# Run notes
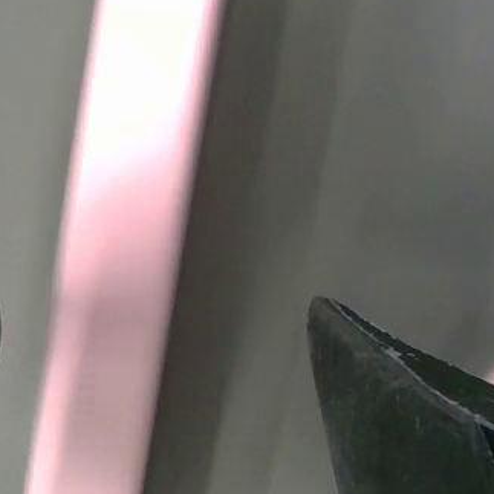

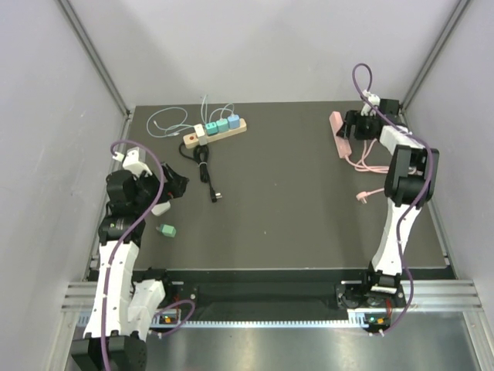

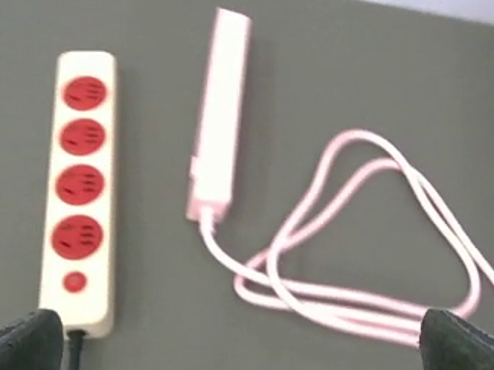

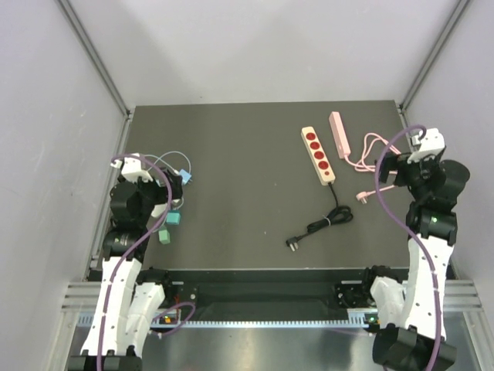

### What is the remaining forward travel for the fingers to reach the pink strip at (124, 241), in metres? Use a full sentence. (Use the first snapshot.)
The pink strip at (124, 241) lies ahead of the gripper tips, along the gripper axis, by 0.010 m.

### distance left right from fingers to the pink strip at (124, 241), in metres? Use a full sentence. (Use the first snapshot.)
The sideways correction needed to align the end effector with the pink strip at (124, 241) is 0.007 m to the left.

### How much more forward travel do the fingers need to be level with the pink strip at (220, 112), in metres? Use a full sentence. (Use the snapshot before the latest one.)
Along the gripper's pointing direction, the pink strip at (220, 112) lies ahead of the fingertips by 0.304 m.

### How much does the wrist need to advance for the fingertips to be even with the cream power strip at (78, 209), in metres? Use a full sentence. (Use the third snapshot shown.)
The fingertips would draw level with the cream power strip at (78, 209) after a forward move of 0.220 m.

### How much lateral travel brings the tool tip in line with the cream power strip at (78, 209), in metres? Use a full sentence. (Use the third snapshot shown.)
Measured left/right from the fingertips, the cream power strip at (78, 209) sits 0.126 m to the left.

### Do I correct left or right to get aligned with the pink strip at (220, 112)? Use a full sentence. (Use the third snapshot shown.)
Aligning the TCP with the pink strip at (220, 112) requires a shift to the left.

